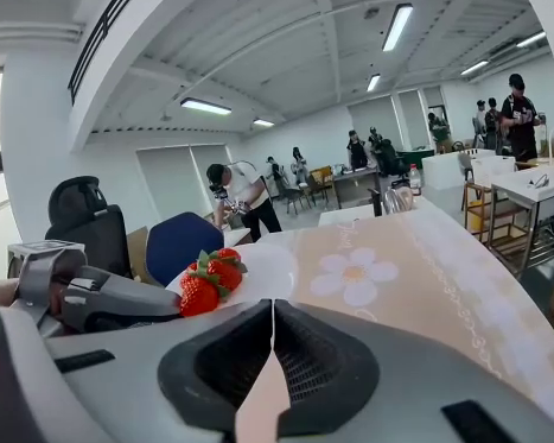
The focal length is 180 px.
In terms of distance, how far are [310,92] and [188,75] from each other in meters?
3.08

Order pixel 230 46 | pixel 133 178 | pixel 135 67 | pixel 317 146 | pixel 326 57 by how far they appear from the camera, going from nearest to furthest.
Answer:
1. pixel 135 67
2. pixel 230 46
3. pixel 326 57
4. pixel 133 178
5. pixel 317 146

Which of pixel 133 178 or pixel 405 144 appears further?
pixel 405 144

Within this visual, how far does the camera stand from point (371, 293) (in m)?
0.28

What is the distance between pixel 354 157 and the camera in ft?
11.97

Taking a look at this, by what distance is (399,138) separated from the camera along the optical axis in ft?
13.95

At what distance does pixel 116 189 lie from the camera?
2536 millimetres

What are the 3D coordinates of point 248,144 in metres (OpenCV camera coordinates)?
(-0.860, -2.337, 5.106)

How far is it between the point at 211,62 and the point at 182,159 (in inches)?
101.79

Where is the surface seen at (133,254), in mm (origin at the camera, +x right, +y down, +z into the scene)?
(-2268, 553, 2372)

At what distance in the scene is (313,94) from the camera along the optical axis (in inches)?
156.56

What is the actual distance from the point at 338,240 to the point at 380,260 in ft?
0.50

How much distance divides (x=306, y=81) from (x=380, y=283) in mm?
4330

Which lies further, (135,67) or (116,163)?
(116,163)

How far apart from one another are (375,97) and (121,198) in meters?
6.62

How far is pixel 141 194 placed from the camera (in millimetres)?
2981

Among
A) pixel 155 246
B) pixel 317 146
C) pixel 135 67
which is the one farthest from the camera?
pixel 317 146

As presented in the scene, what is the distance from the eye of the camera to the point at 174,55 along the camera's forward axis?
1.46 m

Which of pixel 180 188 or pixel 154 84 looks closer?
pixel 154 84

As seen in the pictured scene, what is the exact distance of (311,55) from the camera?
2.30 m

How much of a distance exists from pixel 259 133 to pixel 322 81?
7.693ft

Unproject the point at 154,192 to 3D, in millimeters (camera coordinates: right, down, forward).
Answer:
(-2546, -573, 3267)

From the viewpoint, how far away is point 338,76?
3026 mm
